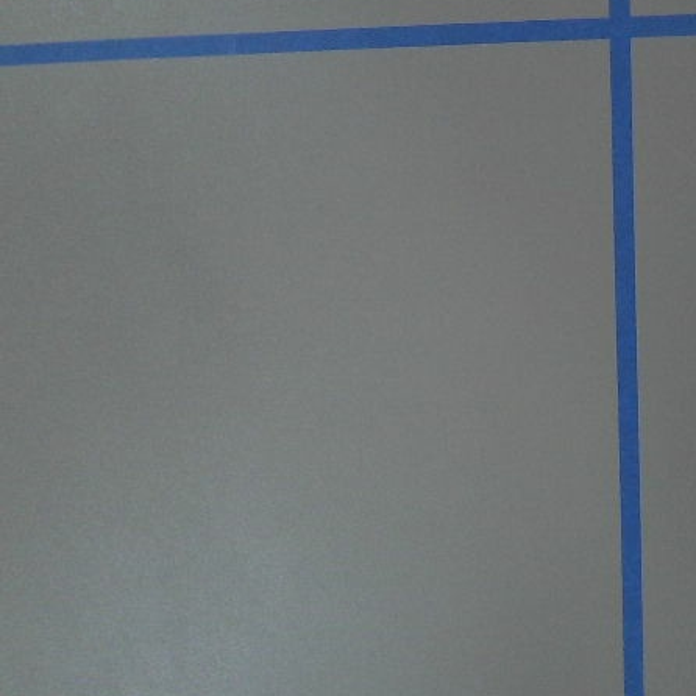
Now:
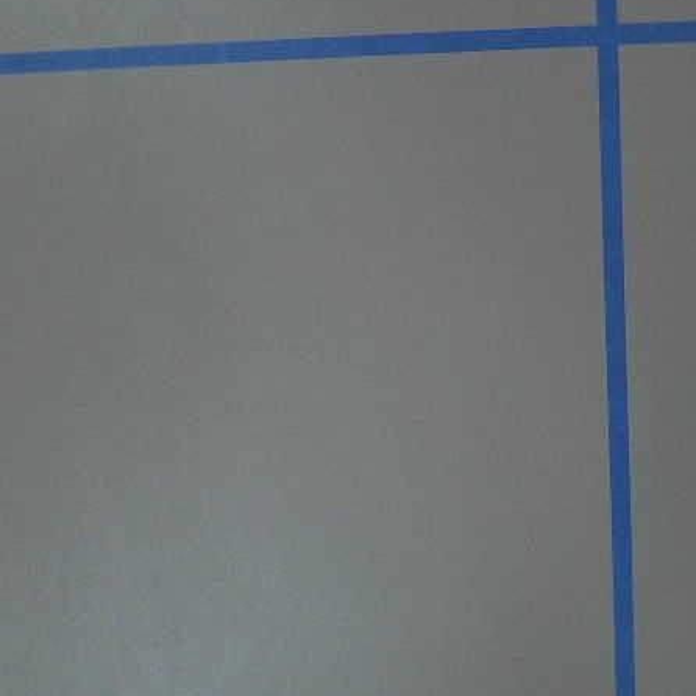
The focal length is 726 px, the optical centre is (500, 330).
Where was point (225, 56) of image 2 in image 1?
[232, 48]
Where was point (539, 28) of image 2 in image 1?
[550, 21]
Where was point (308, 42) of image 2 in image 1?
[316, 34]
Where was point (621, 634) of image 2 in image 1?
[630, 632]
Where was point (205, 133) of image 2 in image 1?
[212, 126]
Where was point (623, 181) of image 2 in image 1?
[634, 176]
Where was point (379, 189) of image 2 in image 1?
[388, 183]
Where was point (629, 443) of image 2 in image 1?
[639, 441]
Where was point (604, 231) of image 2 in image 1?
[615, 227]
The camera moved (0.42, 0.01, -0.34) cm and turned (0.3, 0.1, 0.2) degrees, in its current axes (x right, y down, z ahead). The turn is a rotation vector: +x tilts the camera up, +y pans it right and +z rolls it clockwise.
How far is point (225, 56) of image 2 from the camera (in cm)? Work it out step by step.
In image 1: (232, 48)
Lens distortion: small
With the camera's turn undone = (232, 48) rotated by (-0.3, -0.1, -0.2) degrees = (230, 53)
Shift in x = 230 - 225 = 5 px, too small to triangulate
Estimated depth: about 35.6 cm
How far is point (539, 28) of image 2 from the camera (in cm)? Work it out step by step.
In image 1: (550, 21)
Lens distortion: small
With the camera's turn undone = (550, 21) rotated by (-0.3, -0.1, -0.2) degrees = (548, 25)
Shift in x = 548 - 539 = 9 px, too small to triangulate
Estimated depth: about 35.1 cm
